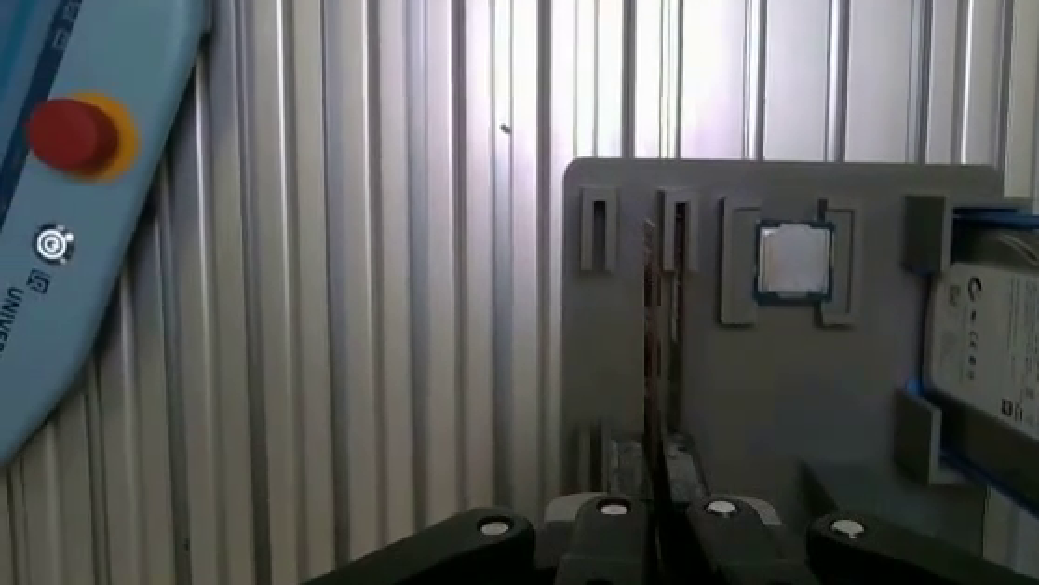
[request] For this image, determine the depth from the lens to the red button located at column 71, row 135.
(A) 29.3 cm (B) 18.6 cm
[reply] A
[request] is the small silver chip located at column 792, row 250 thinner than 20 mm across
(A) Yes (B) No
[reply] B
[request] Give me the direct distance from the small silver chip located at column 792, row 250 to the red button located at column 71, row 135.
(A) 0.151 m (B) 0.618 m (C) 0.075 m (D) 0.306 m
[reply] D
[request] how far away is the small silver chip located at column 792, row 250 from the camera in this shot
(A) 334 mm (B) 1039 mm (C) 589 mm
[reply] A
